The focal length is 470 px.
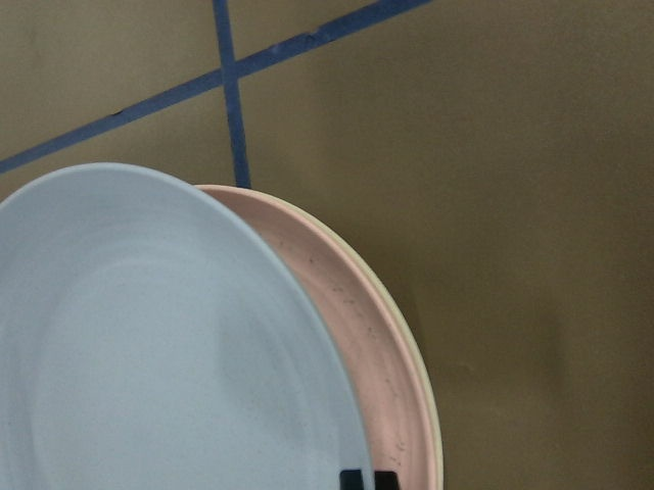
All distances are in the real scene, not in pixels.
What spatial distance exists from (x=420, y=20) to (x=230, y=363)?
16.8 centimetres

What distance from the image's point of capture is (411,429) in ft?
0.59

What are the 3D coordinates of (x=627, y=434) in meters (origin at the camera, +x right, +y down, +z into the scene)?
(0.111, 0.071, 0.174)

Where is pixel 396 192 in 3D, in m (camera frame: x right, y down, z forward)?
(0.031, -0.023, 0.215)

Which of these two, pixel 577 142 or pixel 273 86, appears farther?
pixel 273 86

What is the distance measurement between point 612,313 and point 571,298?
15 mm

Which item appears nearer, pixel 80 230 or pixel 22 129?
pixel 80 230

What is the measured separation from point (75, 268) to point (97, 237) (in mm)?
22

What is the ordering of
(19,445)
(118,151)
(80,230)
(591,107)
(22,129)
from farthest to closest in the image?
(22,129), (118,151), (19,445), (80,230), (591,107)

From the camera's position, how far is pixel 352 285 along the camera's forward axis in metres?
0.19

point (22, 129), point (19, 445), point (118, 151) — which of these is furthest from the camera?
point (22, 129)

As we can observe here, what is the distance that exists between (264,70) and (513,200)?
0.14m

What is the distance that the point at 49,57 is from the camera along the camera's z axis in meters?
0.34

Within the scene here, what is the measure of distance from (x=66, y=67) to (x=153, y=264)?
21.5 cm

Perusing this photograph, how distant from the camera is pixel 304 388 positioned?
17.8cm

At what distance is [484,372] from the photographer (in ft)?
0.65

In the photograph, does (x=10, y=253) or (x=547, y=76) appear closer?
(x=547, y=76)

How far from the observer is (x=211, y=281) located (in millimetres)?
190

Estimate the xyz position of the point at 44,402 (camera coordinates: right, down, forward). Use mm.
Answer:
(-138, 78, 229)

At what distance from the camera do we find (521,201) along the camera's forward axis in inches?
7.51

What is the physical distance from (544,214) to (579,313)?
0.04 metres

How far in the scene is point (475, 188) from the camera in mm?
199

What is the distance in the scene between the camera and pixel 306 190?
0.781 feet
